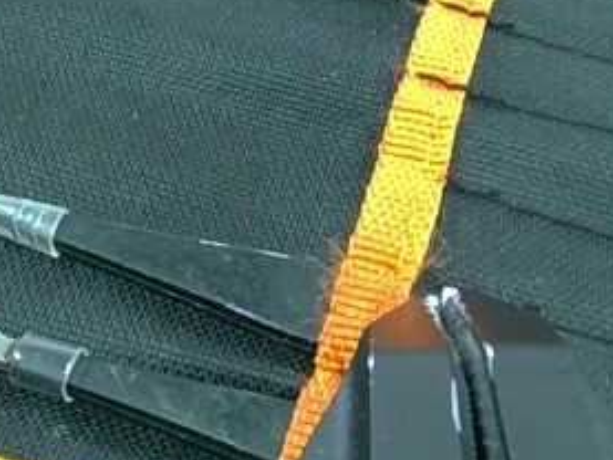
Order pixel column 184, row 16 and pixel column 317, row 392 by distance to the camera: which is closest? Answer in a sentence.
Pixel column 317, row 392 is closest.
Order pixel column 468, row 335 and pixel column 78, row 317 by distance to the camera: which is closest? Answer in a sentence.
Pixel column 468, row 335 is closest.
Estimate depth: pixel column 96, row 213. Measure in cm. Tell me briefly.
Maybe 11.1 centimeters.
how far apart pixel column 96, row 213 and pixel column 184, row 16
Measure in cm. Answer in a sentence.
My estimate is 3.6 centimeters.
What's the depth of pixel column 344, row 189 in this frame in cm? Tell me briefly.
About 11.6 centimeters from the camera.
